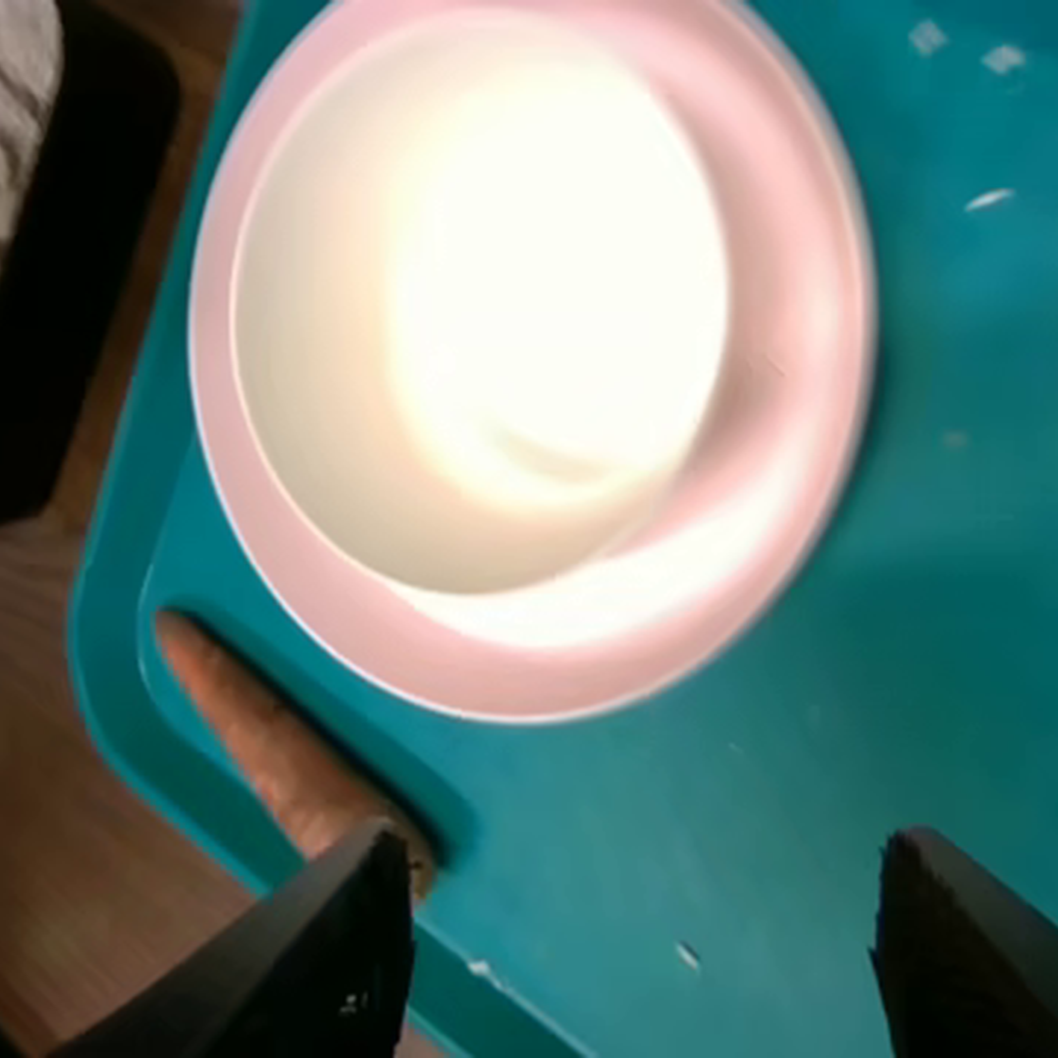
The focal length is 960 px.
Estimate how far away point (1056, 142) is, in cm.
19.5
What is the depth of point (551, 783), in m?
0.255
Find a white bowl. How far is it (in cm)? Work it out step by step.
Pixel: (483, 268)
Edges: (236, 301), (727, 301)
Apparent size = 727 - 236 = 491 px
Real size ≈ 11.2 cm
Distance from the camera = focal length × real size / apparent size = 960 × 11.2 / 491 = 21.9 cm
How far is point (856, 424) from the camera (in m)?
0.199
